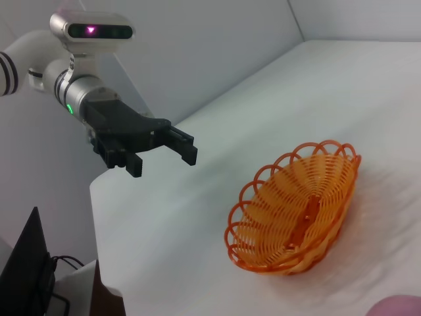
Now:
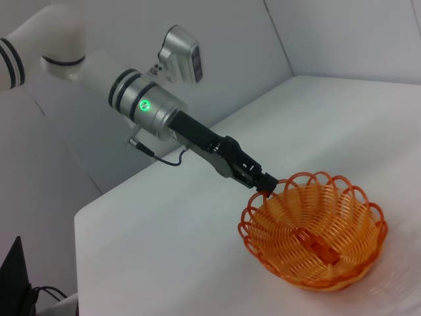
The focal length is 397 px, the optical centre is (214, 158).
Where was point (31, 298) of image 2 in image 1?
[50, 266]
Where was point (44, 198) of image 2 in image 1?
[58, 170]
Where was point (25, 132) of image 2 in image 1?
[37, 105]
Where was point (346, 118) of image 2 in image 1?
[359, 80]
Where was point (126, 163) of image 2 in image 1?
hidden
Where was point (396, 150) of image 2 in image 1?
[410, 108]
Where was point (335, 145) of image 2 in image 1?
[348, 106]
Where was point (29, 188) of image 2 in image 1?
[43, 161]
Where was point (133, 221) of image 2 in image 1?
[147, 188]
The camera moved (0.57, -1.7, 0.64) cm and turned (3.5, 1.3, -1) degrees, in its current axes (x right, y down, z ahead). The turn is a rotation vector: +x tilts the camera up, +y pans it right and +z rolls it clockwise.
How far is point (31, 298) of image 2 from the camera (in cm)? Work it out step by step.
In image 1: (50, 266)
Lens distortion: small
Corrected for the turn = (50, 266) rotated by (-3.5, -1.3, 1) degrees = (34, 291)
Shift in y = 291 - 298 = -7 px, too small to triangulate
Depth ≈ 105.6 cm
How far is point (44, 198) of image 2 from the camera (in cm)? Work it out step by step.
In image 1: (58, 170)
Lens distortion: small
Corrected for the turn = (58, 170) rotated by (-3.5, -1.3, 1) degrees = (47, 192)
Shift in y = 192 - 198 = -6 px, too small to triangulate
Depth ≈ 118.7 cm
